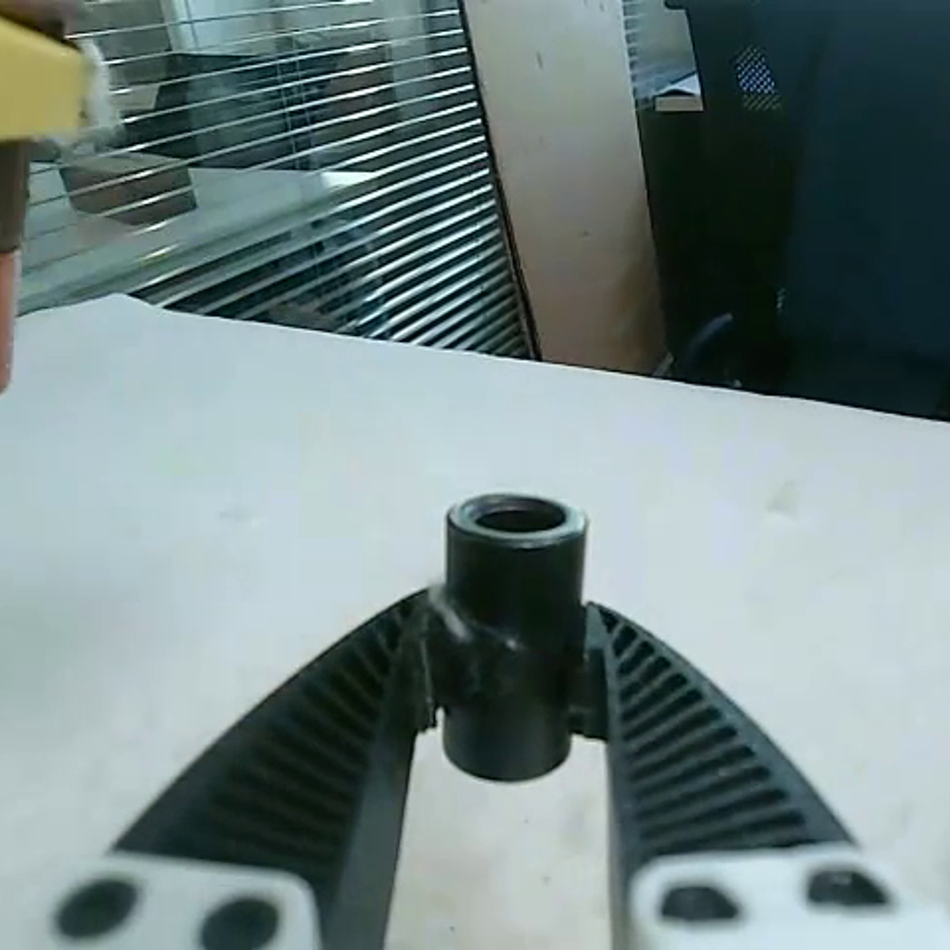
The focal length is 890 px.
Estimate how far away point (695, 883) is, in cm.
7.7
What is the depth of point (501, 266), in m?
1.081
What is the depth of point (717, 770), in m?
0.095
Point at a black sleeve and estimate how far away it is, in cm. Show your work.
Position in the image: (515, 624)
Edge pixels: (507, 493), (507, 780)
Size in pixels = 780 - 493 = 287 px
Real size ~ 4.2 cm
Distance = focal length * real size / size in pixels = 890 * 4.2 / 287 = 13.0 cm
